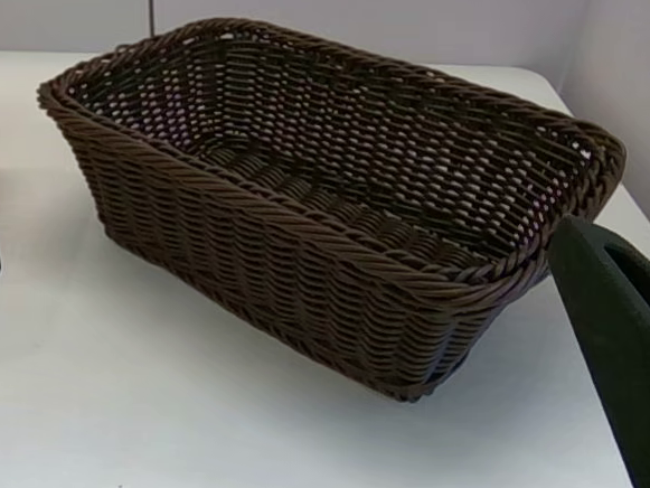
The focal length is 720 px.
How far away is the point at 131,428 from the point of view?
0.322 metres

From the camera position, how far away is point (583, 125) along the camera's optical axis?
0.420 meters

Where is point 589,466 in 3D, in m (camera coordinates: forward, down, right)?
(0.337, 0.098, 0.114)

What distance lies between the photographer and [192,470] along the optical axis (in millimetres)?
307

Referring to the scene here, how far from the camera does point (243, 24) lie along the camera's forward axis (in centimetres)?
48.7

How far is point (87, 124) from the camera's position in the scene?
37.0 centimetres

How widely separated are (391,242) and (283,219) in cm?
14.5

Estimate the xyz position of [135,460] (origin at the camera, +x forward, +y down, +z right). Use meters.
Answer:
(0.307, 0.096, -0.084)

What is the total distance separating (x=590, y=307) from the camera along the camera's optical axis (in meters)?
0.116

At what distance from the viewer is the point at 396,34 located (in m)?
0.678

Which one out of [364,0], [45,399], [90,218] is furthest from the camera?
[364,0]

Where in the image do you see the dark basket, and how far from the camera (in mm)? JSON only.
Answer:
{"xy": [339, 189], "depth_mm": 498}

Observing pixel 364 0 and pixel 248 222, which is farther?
pixel 364 0

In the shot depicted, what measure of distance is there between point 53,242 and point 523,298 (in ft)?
0.918

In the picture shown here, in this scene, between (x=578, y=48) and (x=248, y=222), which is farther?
(x=578, y=48)

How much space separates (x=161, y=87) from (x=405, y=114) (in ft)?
0.520

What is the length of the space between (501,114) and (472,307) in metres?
0.171

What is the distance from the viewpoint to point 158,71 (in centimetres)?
46.5
